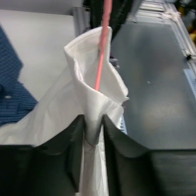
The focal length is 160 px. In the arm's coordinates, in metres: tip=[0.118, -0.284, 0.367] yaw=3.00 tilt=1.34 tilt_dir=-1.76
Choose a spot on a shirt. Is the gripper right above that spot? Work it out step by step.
Shirt: pixel (81, 94)
Where the gripper would land: (92, 118)
Gap right in the picture: about -0.013 m
Gap up in the picture: about 0.015 m
Picture right, in the arm's axes = (cos(yaw), sin(yaw)) = (cos(3.00), sin(3.00)) = (-0.990, 0.141)
Picture up, in the arm's axes = (-sin(yaw), cos(yaw)) = (-0.141, -0.990)
Move = gap right * picture right + gap up * picture up = -0.013 * (-0.990, 0.141) + 0.015 * (-0.141, -0.990) = (0.011, -0.017) m
Target = tip + move = (0.118, -0.284) + (0.011, -0.017) = (0.129, -0.301) m
Length of the move = sqrt(0.011^2 + (-0.017)^2) = 0.02025 m
Lined up (within 0.02 m)? 0.02025 >= 0.02, so no
